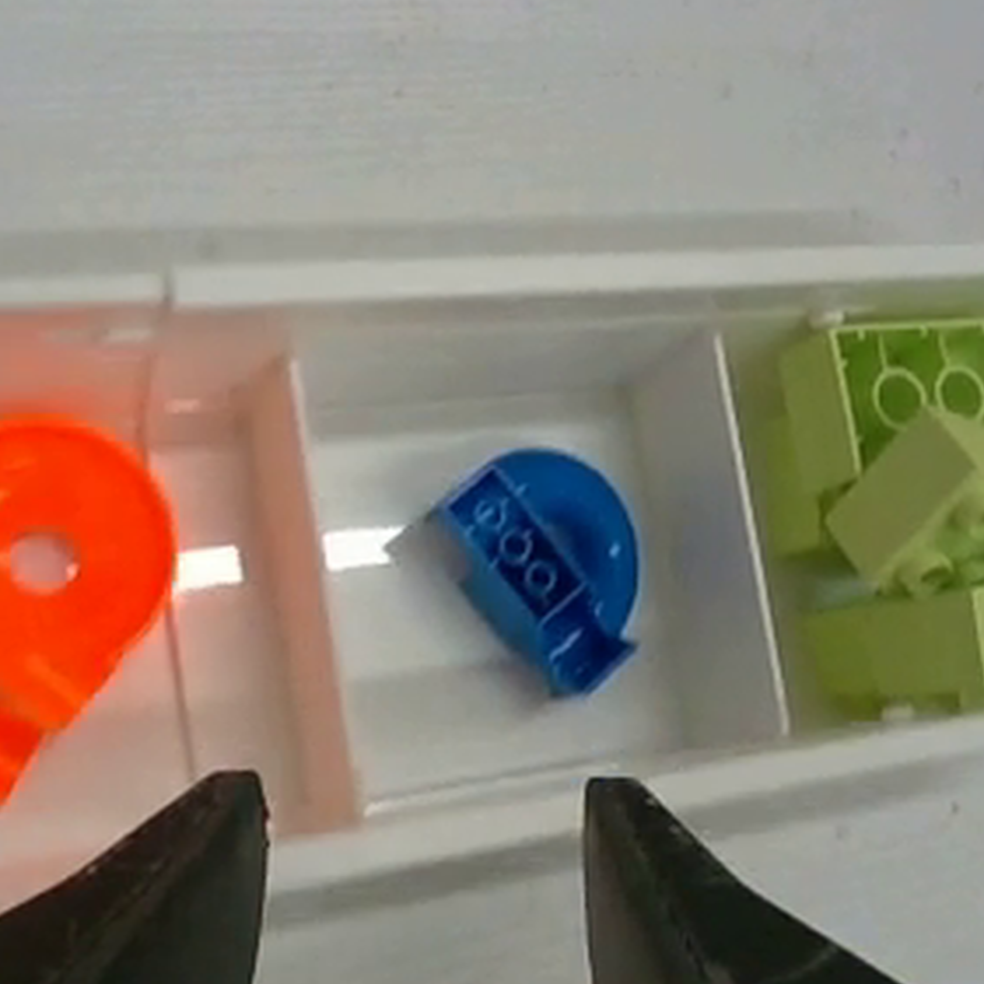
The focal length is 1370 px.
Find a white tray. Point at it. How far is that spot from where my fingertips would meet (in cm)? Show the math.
Where the fingertips would meet: at (441, 806), depth ~ 14.9 cm
White tray: at (372, 400), depth ~ 27.8 cm
Forward = object depth - fingertip depth = 27.8 - 14.9 = 12.9 cm
Right of the fingertips ~ -1.9 cm
Down from the fingertips ~ -6.8 cm
Distance = sqrt(forward**2 + right**2 + down**2) = sqrt(12.9**2 + (-1.9)**2 + (-6.8)**2) = 14.7 cm
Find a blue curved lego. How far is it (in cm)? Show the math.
Location: (537, 523)
Edges: (488, 622), (621, 503)
Size in pixels = sqrt((621 - 488)**2 + (622 - 503)**2) = 178 px
Actual size ~ 3.9 cm
Depth = focal length * actual size / size in pixels = 1370 * 3.9 / 178 = 30.0 cm
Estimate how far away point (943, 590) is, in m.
0.270
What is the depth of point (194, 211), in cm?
28.2
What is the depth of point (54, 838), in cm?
25.7
